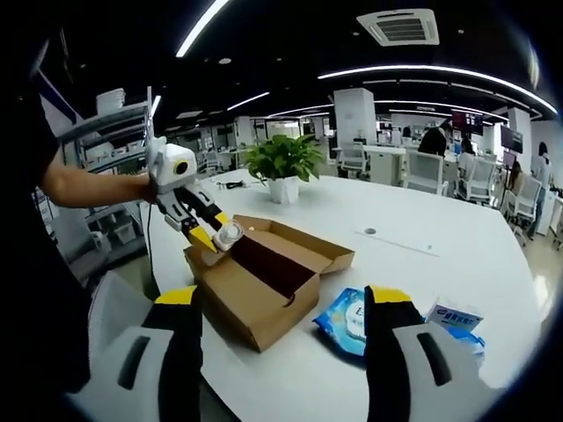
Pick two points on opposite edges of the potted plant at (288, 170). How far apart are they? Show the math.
Actual size ≈ 27.4 cm
Edges: (272, 136), (298, 189)
Apparent size = √((298 − 272)² + (189 − 136)²) = 59 px
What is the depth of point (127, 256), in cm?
184.4
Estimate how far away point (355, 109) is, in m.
4.919
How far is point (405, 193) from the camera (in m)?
0.840
